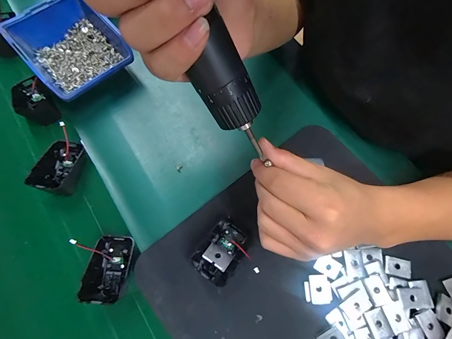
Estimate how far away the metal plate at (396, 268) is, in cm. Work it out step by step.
Opposite edges: (384, 264), (411, 270)
Physical size ≈ 3.1 cm
Apparent size = √((411 − 384)² + (270 − 264)²) = 28 px
Focal length ≈ 250 px
Distance = focal length × physical size / apparent size = 250 × 3.1 / 28 = 27.7 cm
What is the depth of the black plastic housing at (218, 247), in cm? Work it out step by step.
Opposite edges: (239, 229), (202, 276)
Physical size ≈ 6.6 cm
Apparent size = √((239 − 202)² + (276 − 229)²) = 60 px
Distance = focal length × physical size / apparent size = 250 × 6.6 / 60 = 27.5 cm
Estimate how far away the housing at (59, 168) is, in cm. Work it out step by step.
Opposite edges: (70, 142), (50, 192)
Physical size ≈ 6.7 cm
Apparent size = √((70 − 50)² + (192 − 142)²) = 54 px
Distance = focal length × physical size / apparent size = 250 × 6.7 / 54 = 31.0 cm
